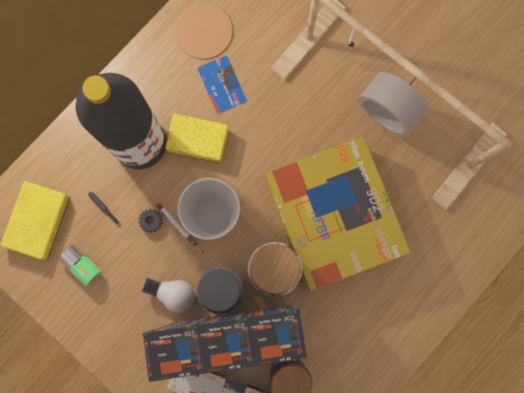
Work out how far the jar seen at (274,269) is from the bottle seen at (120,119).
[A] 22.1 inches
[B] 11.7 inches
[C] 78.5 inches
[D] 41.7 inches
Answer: [B]
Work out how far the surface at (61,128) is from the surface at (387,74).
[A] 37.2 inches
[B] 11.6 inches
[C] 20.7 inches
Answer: [C]
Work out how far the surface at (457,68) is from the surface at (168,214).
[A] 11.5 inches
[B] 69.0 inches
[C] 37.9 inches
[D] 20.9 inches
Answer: [D]
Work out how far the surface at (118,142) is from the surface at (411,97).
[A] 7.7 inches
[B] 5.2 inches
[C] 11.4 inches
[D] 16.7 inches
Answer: [D]
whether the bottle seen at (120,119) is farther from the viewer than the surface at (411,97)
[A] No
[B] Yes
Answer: [A]
